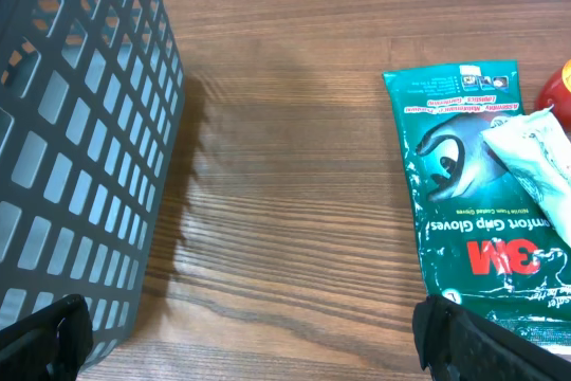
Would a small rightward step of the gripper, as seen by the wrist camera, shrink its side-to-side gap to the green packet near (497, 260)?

Yes.

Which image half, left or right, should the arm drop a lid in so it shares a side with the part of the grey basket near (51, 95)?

Left.

